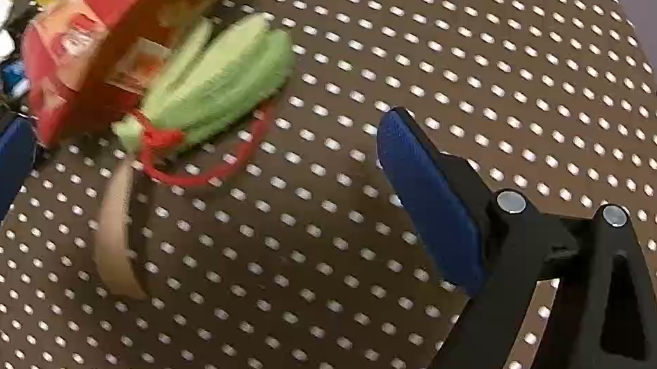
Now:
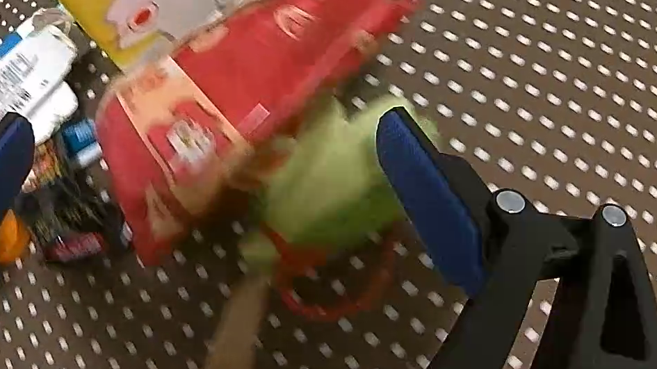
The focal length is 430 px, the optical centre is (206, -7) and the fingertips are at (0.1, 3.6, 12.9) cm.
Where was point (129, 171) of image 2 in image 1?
[36, 75]
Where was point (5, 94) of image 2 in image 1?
out of view
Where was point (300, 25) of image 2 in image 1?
out of view
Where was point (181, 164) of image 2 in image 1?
[70, 59]
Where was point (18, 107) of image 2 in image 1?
out of view
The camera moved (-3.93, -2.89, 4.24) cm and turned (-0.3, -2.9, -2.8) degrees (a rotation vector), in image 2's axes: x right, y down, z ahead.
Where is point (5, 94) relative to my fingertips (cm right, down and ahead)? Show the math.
In image 1: out of view, so can't triangulate
Depth by eye ≈ 18.1 cm
Right of the camera ≈ -9.4 cm
Down from the camera ≈ 4.7 cm
Offset = (right, down, depth) − fingertips = (-9.4, 4.7, 18.1) − (0.1, 3.6, 12.9) = (-9.5, 1.1, 5.2) cm
Would closing now pinch that exact spot? no
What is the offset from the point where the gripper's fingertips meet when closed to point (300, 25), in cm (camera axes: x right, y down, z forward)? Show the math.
In image 1: out of view, so can't triangulate
Depth by eye ≈ 13.7 cm
Right of the camera = (x − centre x) × depth ÷ focal length = (300 − 206) × 13.7 ÷ 430 = 3.0 cm
Down from the camera = (y − centre y) × depth ÷ focal length = (25 − (-7)) × 13.7 ÷ 430 = 1.0 cm
Offset = (right, down, depth) − fingertips = (3.0, 1.0, 13.7) − (0.1, 3.6, 12.9) = (2.9, -2.6, 0.8) cm
Would closing now pinch that exact spot? no
